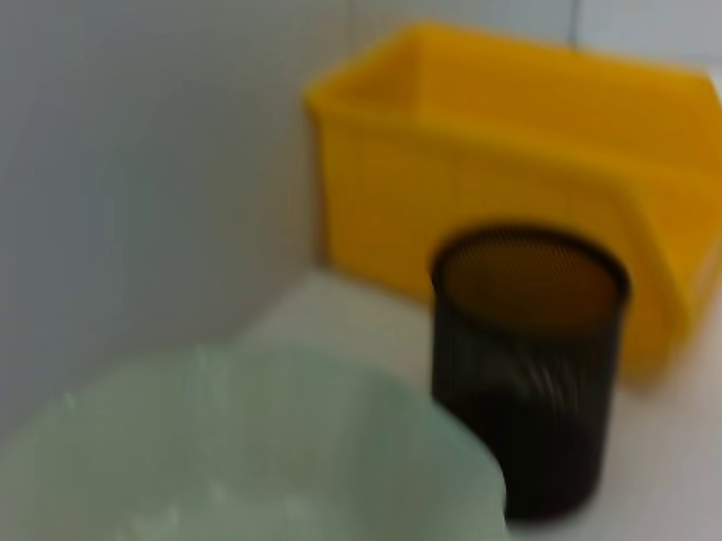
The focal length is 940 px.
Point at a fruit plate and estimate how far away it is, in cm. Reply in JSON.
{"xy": [252, 450], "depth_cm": 43.0}
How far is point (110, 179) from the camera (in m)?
0.418
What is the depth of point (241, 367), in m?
0.433
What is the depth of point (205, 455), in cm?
42.9
